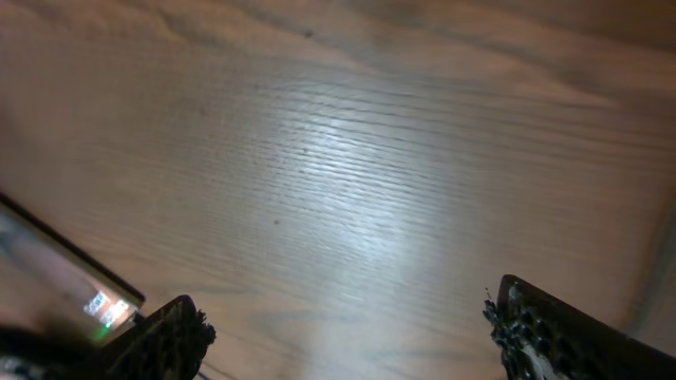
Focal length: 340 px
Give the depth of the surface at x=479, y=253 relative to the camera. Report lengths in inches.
7.7 in
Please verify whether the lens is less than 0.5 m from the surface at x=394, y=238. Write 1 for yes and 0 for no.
1
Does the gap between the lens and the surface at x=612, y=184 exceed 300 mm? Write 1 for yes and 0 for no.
0
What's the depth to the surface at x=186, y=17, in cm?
16.4 cm
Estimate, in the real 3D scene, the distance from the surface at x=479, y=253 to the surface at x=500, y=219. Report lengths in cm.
2.7 cm
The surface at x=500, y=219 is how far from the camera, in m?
0.182 m
